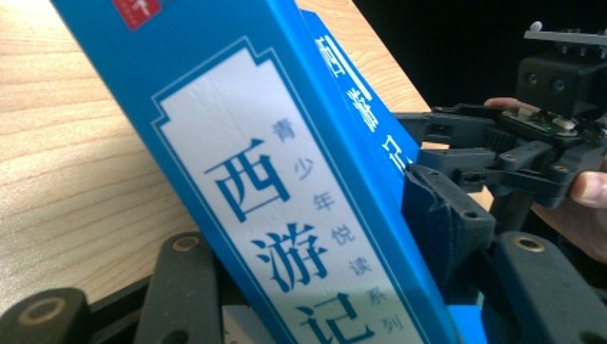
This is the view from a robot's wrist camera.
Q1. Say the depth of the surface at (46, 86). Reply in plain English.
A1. 0.114 m or so.

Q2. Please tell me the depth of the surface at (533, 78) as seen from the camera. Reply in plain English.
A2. 0.204 m, roughly.

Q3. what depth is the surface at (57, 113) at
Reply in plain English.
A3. Maybe 0.112 m.

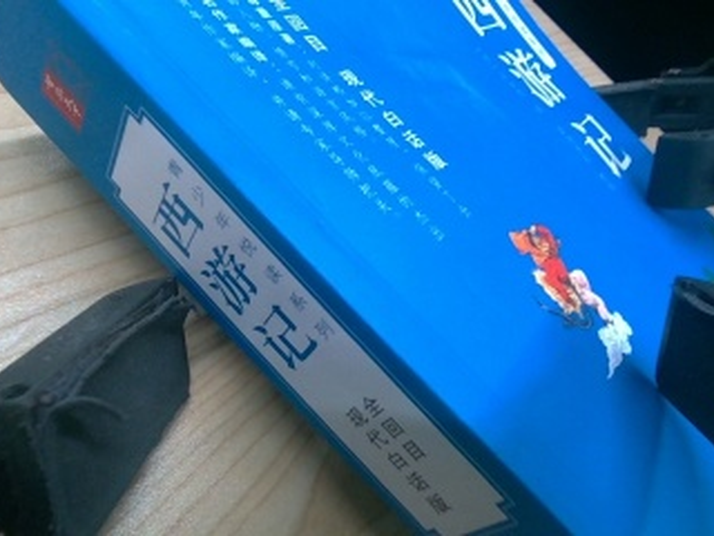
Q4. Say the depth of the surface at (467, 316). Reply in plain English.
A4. 0.082 m or so.

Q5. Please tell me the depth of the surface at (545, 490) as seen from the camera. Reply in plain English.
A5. 0.072 m, roughly.

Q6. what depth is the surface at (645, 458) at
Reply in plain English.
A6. Maybe 0.077 m.

